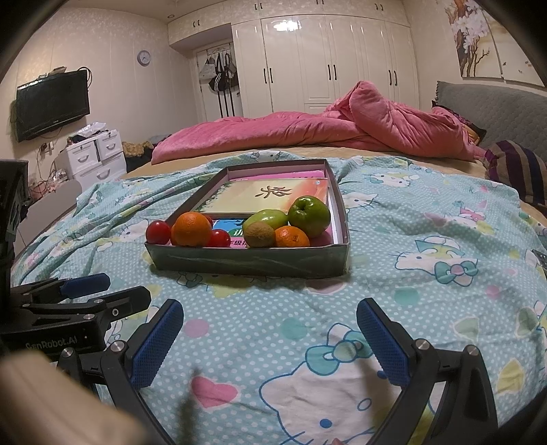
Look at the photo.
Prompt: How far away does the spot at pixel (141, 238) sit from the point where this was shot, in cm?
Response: 27.9cm.

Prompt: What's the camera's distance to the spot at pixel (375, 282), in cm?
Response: 16.5cm.

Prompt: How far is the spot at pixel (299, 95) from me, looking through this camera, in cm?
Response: 216.5cm.

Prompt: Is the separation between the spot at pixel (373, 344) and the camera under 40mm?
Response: No.

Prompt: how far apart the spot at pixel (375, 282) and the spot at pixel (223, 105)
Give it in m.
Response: 3.629m.

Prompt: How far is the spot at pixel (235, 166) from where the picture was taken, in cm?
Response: 45.3cm.

